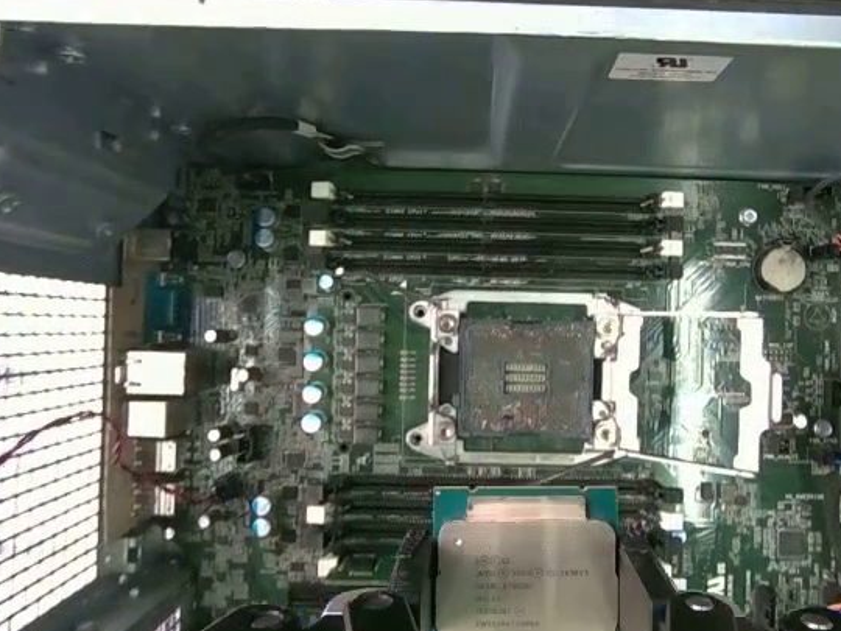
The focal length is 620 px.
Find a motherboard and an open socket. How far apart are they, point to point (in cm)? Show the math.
Motherboard: pixel (715, 242), depth ~ 27.8 cm
Open socket: pixel (527, 377), depth ~ 27.1 cm
Gap in the image plane ~ 10.5 cm
Depth gap = 27.8 - 27.1 = 0.7 cm
Distance = sqrt(gap in the image plane**2 + depth gap**2) = sqrt(10.5**2 + 0.7**2) = 10.5 cm
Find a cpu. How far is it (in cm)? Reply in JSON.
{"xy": [527, 580], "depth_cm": 14.6}
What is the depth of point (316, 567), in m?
0.269
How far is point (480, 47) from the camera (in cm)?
15.5
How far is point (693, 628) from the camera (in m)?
0.100
